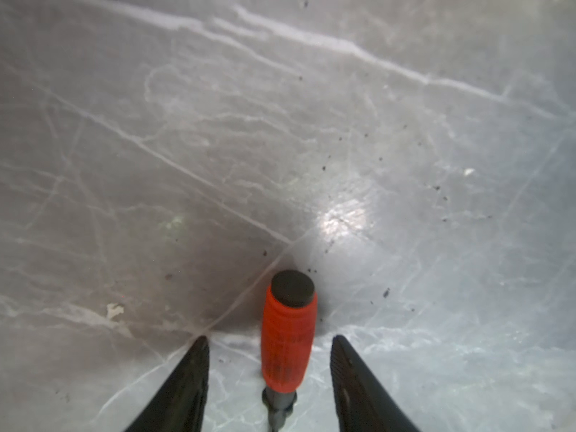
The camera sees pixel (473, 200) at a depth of 9.1 centimeters.
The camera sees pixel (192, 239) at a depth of 8.3 centimeters.
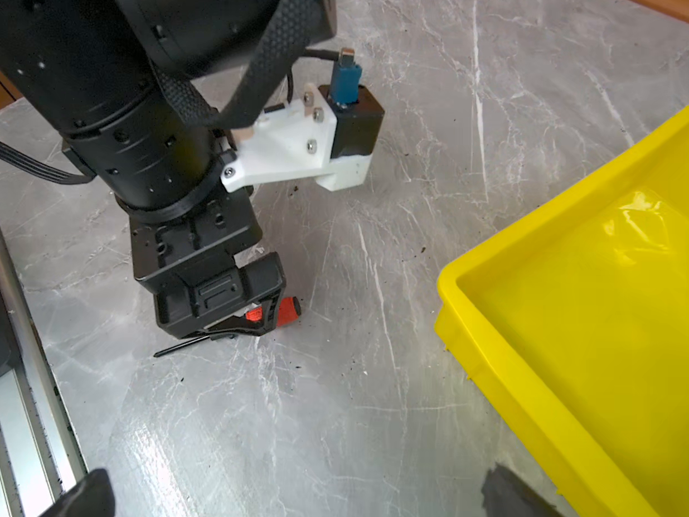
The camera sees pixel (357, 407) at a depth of 26.7 centimeters.
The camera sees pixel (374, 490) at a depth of 24.2 centimeters.
